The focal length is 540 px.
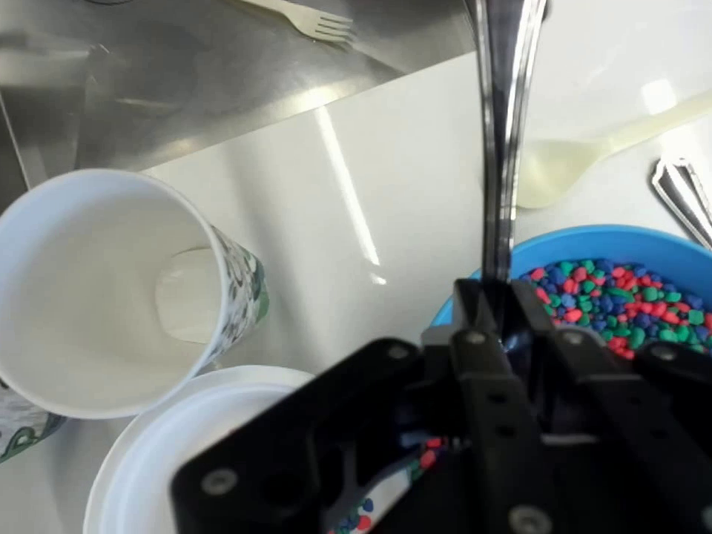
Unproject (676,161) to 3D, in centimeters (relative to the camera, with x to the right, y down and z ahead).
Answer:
(17.6, -5.8, 28.8)

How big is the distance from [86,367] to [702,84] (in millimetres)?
338

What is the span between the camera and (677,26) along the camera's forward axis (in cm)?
29.4

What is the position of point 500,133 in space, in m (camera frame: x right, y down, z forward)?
(0.039, -0.036, 0.144)

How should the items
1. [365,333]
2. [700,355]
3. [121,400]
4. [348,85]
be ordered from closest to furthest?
[700,355], [121,400], [365,333], [348,85]

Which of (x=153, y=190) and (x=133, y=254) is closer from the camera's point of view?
(x=153, y=190)

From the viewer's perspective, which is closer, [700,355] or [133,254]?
[700,355]

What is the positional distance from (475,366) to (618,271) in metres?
0.168

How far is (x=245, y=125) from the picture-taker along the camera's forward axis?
19.25 inches

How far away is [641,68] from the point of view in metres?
0.295

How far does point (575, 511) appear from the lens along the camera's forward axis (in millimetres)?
77

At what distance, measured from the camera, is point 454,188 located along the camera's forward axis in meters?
0.300

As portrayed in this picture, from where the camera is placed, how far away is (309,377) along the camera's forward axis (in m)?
0.248

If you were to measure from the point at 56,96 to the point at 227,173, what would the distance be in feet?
0.955

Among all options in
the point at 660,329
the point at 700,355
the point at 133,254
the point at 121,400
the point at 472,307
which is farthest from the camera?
the point at 133,254

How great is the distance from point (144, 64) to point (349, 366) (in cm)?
47.3

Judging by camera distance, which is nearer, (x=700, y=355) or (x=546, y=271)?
(x=700, y=355)

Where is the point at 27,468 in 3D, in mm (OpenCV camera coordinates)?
(-179, 110, 311)

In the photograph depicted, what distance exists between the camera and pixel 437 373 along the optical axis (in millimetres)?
121

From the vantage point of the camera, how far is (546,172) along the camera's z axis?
0.284m

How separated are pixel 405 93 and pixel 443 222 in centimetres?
7.6

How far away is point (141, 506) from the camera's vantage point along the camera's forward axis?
265 millimetres

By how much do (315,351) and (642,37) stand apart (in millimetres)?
253
